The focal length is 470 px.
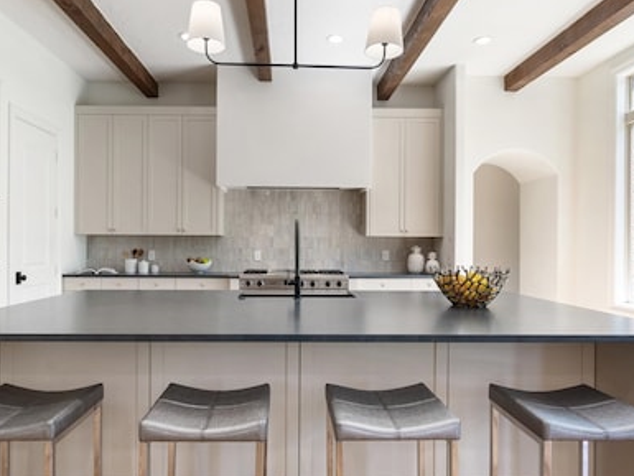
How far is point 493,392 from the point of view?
1746 mm

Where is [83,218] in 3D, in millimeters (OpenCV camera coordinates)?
(-2344, -198, 4496)

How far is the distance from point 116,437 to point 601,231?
453 cm

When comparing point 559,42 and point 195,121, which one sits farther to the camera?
point 195,121

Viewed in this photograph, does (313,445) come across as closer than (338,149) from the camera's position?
Yes

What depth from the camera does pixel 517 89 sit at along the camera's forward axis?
4.72 metres

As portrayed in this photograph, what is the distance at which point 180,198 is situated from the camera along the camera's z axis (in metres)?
4.58

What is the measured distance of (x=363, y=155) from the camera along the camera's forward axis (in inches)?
173

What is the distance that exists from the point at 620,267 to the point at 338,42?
3261 mm

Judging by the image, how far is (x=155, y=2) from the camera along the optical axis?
3.18 m

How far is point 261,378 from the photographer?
6.14 feet

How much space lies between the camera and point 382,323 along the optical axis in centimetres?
170

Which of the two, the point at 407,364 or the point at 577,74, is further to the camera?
the point at 577,74

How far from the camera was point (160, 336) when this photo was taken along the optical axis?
143 centimetres

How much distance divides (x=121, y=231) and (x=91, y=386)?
3.16 m

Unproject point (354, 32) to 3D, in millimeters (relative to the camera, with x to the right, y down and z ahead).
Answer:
(283, -1602, 3660)

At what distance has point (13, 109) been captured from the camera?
11.5ft

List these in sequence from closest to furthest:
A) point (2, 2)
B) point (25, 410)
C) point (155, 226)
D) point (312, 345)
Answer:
point (25, 410)
point (312, 345)
point (2, 2)
point (155, 226)

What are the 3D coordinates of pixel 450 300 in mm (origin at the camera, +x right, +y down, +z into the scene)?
(617, 293, 2223)

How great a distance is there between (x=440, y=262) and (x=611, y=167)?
5.71 feet

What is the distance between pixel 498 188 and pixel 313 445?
4.90 m

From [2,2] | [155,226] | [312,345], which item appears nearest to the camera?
[312,345]

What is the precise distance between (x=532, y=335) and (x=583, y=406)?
33 centimetres
